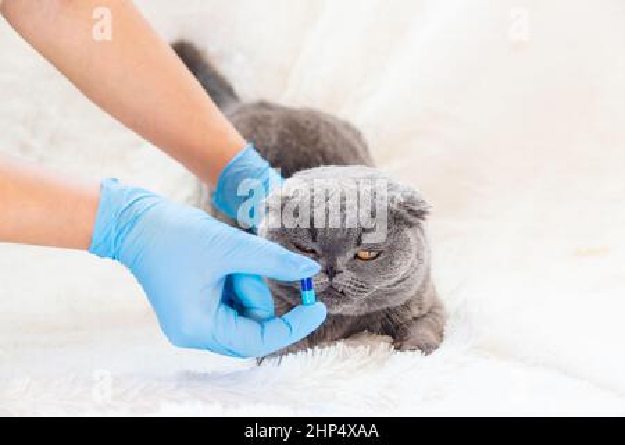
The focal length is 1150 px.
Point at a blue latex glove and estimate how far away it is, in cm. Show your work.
Location: (203, 274)
Opposite edges: (100, 207), (303, 335)
Size in the image = sqrt((303 - 100)^2 + (335 - 207)^2) = 240 px
Real size: about 17.9 cm
Depth = focal length * real size / size in the image = 1150 * 17.9 / 240 = 85.8 cm
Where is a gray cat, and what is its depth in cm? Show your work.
Location: (343, 251)
Opposite edges: (182, 42), (427, 351)
Size in the image = sqrt((427 - 182)^2 + (351 - 42)^2) = 394 px
Real size: about 31.3 cm
Depth = focal length * real size / size in the image = 1150 * 31.3 / 394 = 91.4 cm
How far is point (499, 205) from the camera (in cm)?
116.3
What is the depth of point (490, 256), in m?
1.104
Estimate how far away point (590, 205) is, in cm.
112.4
